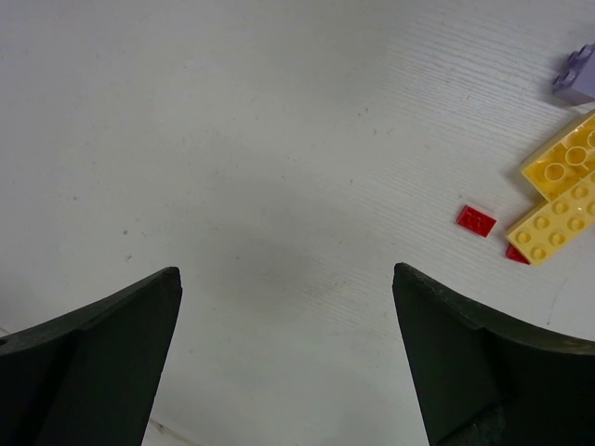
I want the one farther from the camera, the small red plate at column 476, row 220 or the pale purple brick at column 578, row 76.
small red plate
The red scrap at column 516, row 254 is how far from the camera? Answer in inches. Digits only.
11.1
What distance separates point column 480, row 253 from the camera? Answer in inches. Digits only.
11.5
